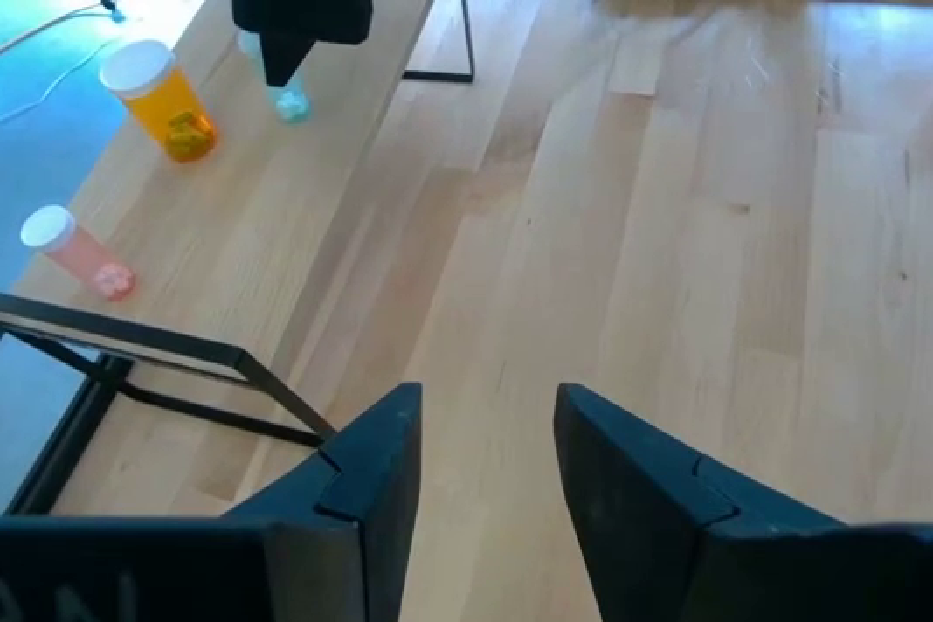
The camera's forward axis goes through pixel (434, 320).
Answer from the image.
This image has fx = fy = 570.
<question>Where does the pink bottle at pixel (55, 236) lie, in mm, relative to the point between the gripper's closed fingertips? Use camera axes x right, y down, z forward.</question>
<answer>-206, -62, 180</answer>
